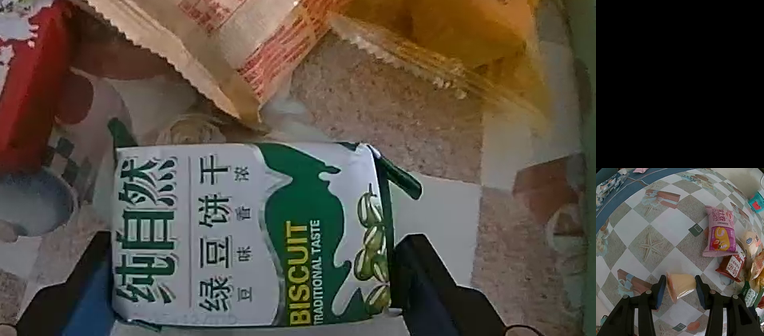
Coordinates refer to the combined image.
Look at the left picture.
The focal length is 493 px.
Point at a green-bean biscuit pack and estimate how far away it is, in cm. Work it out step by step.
Position in the image: (251, 239)
Opposite edges: (110, 236), (394, 233)
Apparent span = √((394 − 110)² + (236 − 233)²) = 284 px
Physical span ≈ 6.1 cm
Distance from the camera = focal length × physical span / apparent span = 493 × 6.1 / 284 = 10.6 cm
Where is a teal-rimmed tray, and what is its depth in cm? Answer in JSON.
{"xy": [594, 106], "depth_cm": 13.5}
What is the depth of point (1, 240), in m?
0.14
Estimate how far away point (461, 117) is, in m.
0.15
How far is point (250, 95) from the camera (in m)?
0.14
